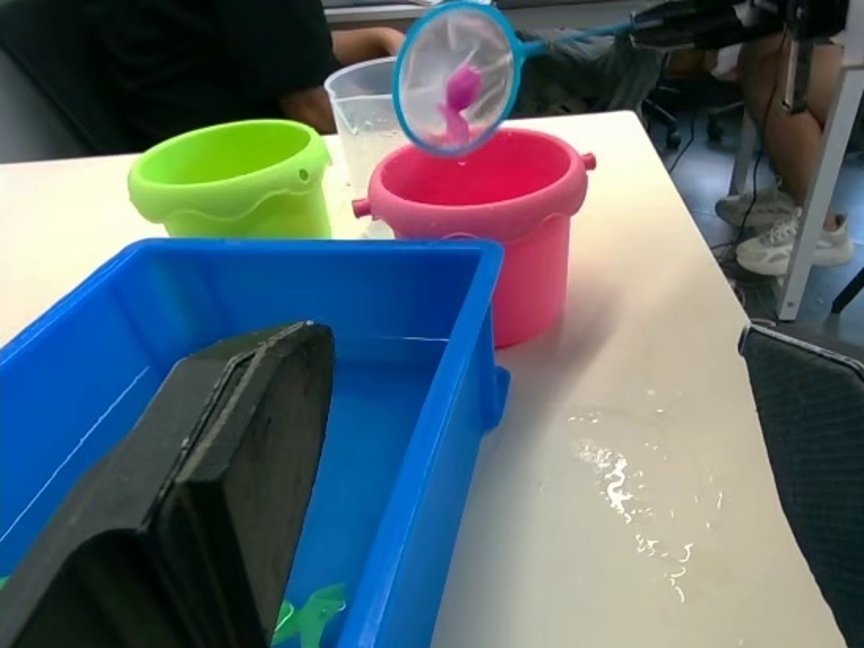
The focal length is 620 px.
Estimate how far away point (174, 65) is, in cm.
78.2
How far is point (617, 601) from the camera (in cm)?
21.8
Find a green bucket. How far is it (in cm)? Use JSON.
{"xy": [223, 196], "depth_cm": 32.5}
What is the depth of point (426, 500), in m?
0.176
